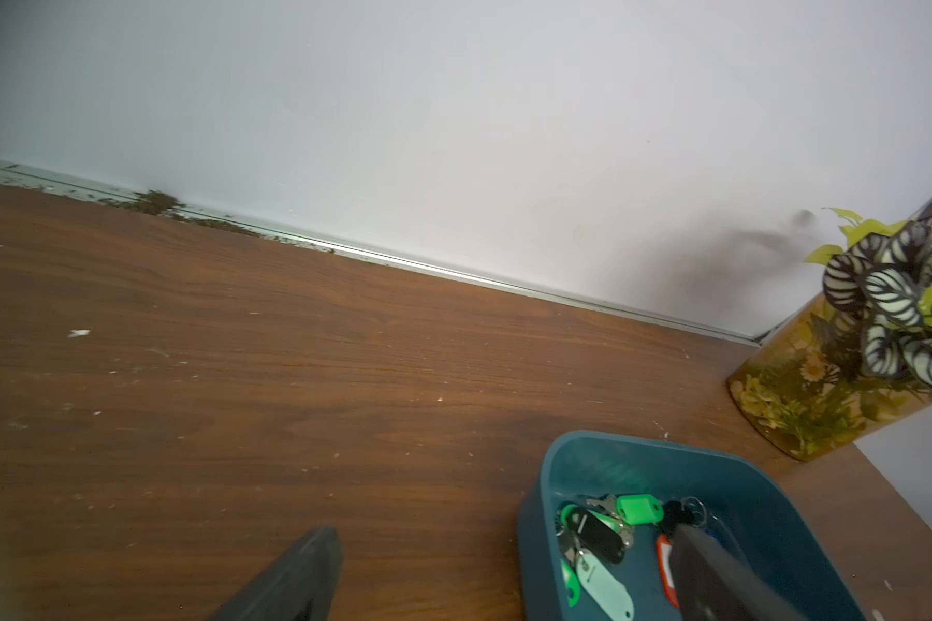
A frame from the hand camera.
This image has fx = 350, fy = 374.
Relative to the hand, does the storage box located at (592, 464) fall on the left or right? Reply in plain English. Answer: Confirmed: right.
How far apart are the fingertips and the green-tagged key located at (640, 507)? Reply in plain English. Answer: 10.0in from the fingertips.
What is the lateral distance, with direction, from the gripper tips to the plant? Reply in plain English. Answer: About 13.1in right.
how far do I still have to push forward to be even with the storage box
Reply in plain English. Answer: I'd say 5.6in.
